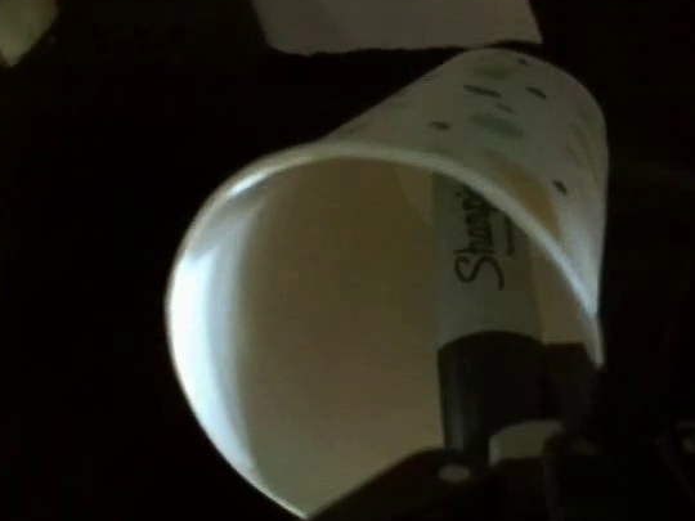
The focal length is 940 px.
[request] Compute the depth of point (263, 12) in camera coordinates.
[reply] 41.8 cm.
[request] Tell me how far into the scene point (541, 284) sits, measured from the camera.
[reply] 17.6 cm.
[request] Please tell me the depth of point (153, 25) as seen from the camera.
[reply] 36.2 cm.
[request] How far away from the viewer does point (309, 457) sit?
[reply] 20.2 cm.
[request] Please report the distance between the lens and point (281, 37).
[reply] 42.5 cm.
[request] Along the viewing direction, how far away is point (389, 138)?
[reply] 16.6 cm.
[request] Work out how far point (529, 7) is from the camera's viewpoint.
[reply] 35.6 cm.
